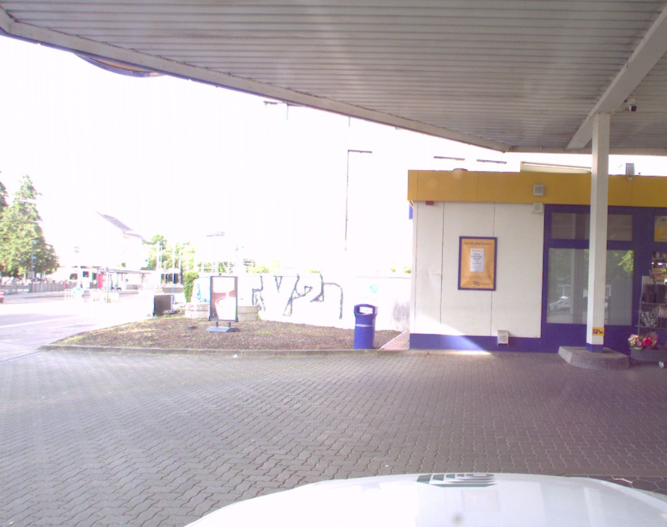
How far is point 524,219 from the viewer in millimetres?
8759

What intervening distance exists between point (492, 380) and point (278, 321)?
12887mm

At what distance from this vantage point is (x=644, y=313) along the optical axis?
7.14 meters

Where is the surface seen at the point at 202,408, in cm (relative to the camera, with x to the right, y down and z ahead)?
(-152, 177, 625)

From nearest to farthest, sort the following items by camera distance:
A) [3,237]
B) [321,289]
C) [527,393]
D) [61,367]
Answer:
[527,393]
[61,367]
[321,289]
[3,237]

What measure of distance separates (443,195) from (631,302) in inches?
167

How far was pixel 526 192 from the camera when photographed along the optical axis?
28.5 ft

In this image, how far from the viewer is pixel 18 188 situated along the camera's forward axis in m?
77.0

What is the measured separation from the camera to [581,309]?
8404mm

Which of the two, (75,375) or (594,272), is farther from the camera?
(75,375)

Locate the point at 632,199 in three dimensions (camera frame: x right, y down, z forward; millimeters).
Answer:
(5731, -1275, 8090)

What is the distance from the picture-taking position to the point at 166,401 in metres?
6.78

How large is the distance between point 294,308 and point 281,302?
84cm

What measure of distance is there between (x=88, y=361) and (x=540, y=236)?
9.41 m

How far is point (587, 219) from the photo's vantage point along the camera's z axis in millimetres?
8475

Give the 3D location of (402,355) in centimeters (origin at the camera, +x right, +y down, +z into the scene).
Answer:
(137, 176, 900)

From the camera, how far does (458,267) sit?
9.04 metres

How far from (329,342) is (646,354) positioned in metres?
6.60

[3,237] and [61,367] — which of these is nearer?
[61,367]

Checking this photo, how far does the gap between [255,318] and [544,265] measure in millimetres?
13529

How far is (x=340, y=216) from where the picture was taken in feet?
134

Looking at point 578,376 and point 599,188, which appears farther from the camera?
point 599,188

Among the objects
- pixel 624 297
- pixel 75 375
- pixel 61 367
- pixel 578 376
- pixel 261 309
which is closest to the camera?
pixel 578 376
